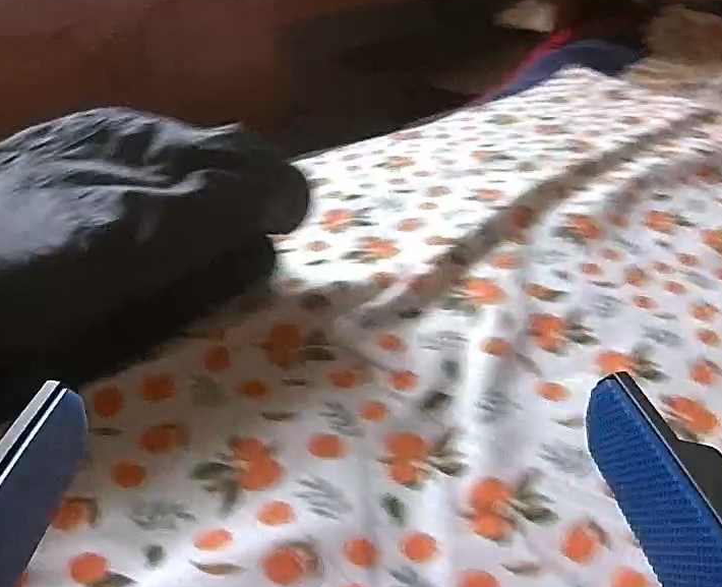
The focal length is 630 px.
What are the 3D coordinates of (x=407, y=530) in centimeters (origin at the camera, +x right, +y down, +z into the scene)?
(2.6, 13.4, 33.6)

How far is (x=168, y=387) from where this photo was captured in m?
0.421

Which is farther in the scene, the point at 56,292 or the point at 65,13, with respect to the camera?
the point at 65,13

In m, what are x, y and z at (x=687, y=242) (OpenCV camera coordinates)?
(0.339, -0.043, 0.585)

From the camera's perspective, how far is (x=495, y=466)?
37.3 centimetres

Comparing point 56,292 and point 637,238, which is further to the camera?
point 637,238

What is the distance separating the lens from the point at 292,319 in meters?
0.487

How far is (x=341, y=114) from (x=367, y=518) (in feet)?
3.935

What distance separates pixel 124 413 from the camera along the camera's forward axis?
1.297ft

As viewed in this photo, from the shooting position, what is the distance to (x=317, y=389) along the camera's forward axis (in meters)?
0.434

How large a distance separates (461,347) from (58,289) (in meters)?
0.291

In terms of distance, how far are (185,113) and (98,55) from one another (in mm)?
226

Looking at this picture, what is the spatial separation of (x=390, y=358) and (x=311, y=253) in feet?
0.569

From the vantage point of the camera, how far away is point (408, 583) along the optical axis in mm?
304

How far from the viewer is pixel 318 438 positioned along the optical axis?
0.392 m

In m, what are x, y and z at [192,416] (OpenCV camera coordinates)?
(-0.111, 0.084, 0.403)

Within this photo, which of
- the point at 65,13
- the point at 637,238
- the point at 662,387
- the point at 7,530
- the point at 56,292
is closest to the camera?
the point at 7,530

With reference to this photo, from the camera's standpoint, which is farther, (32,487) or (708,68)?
(708,68)

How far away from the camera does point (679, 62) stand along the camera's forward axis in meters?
1.208

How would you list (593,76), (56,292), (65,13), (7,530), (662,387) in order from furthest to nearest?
(593,76) → (65,13) → (662,387) → (56,292) → (7,530)

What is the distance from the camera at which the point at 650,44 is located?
4.267 ft

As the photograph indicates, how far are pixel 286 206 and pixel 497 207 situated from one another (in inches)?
8.76

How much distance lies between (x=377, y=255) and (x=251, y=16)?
820mm
